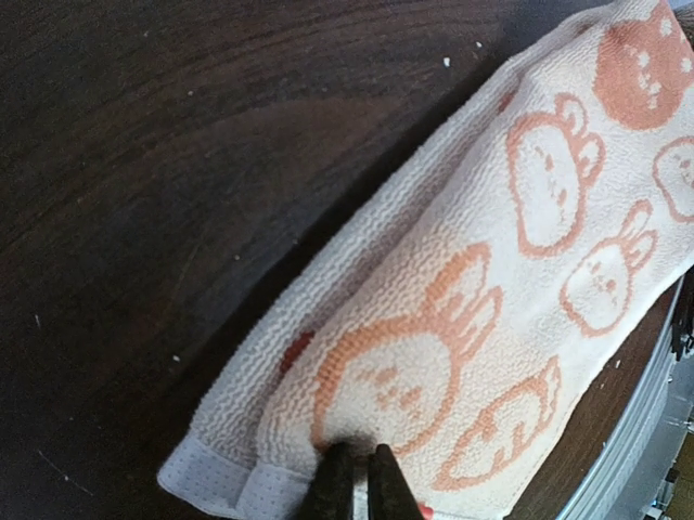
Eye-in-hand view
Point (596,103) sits 0.112 m from the camera.
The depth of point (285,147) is 0.083 m.
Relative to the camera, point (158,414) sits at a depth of 0.073 m.
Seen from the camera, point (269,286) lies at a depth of 0.085 m.
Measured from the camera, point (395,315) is 0.081 m away.
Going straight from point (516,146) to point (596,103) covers 0.059 m.
